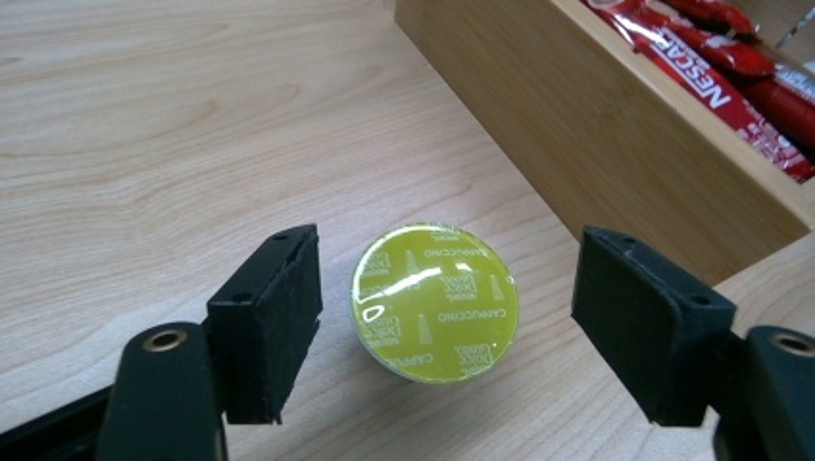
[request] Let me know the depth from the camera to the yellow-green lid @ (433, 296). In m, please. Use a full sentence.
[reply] The distance from the camera to the yellow-green lid @ (433, 296) is 0.126 m.
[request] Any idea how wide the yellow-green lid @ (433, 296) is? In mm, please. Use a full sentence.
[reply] The yellow-green lid @ (433, 296) measures 51 mm across.
